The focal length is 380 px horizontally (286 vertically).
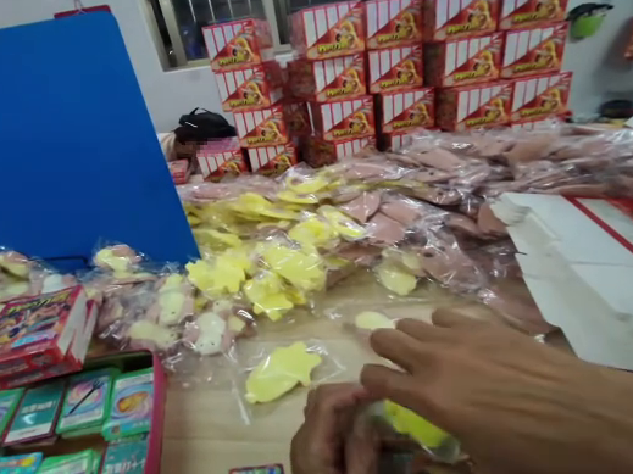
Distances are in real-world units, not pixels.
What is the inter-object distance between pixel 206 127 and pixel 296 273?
1072 millimetres

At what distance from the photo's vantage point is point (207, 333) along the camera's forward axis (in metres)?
0.598

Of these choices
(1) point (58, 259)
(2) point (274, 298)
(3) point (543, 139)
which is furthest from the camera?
(3) point (543, 139)

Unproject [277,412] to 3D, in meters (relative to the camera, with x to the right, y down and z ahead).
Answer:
(-0.053, 0.267, 0.505)

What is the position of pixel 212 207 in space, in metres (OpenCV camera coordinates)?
(-0.222, -0.082, 0.785)

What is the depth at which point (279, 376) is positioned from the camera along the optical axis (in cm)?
53.2

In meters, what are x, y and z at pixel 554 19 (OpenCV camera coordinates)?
(0.609, -0.748, 1.004)

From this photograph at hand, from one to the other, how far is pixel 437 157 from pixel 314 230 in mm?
373

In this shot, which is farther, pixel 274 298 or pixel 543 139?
pixel 543 139

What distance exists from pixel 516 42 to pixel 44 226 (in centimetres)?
131.9

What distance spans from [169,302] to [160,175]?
285 millimetres

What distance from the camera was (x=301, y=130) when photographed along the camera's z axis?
1410 mm

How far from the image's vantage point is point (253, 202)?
79.6 cm

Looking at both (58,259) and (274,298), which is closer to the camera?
(274,298)

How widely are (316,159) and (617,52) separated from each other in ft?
7.723

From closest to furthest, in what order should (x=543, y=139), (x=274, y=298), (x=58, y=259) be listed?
1. (x=274, y=298)
2. (x=58, y=259)
3. (x=543, y=139)

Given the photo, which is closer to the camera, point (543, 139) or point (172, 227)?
point (172, 227)

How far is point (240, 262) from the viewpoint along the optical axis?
71.2cm

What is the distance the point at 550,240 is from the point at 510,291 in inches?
4.78

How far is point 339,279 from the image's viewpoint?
73.3 cm

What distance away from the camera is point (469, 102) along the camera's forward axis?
1.107 m

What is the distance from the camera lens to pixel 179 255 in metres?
0.732

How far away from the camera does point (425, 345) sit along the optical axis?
0.251 m
